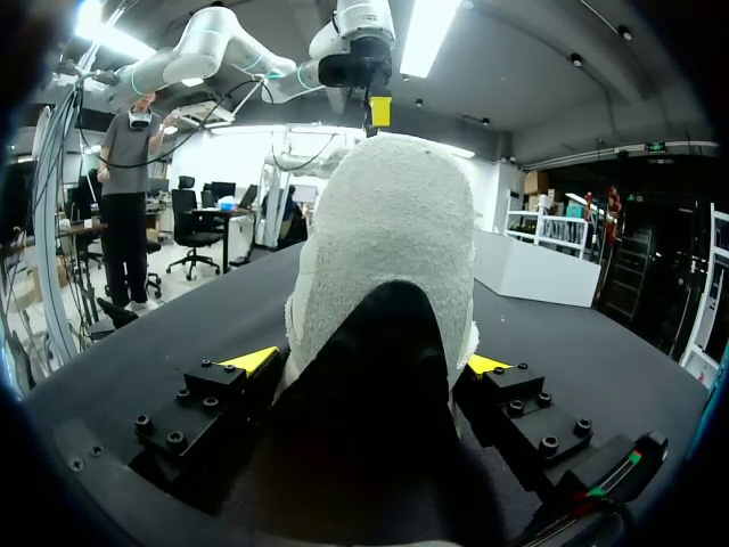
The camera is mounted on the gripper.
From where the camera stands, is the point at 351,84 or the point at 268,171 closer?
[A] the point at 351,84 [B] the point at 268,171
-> A
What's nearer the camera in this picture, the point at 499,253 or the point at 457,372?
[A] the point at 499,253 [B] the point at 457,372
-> B
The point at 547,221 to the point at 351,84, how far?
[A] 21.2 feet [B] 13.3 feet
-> B
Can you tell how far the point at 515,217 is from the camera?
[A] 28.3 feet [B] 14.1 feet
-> B
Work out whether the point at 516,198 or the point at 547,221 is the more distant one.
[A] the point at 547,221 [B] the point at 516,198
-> B
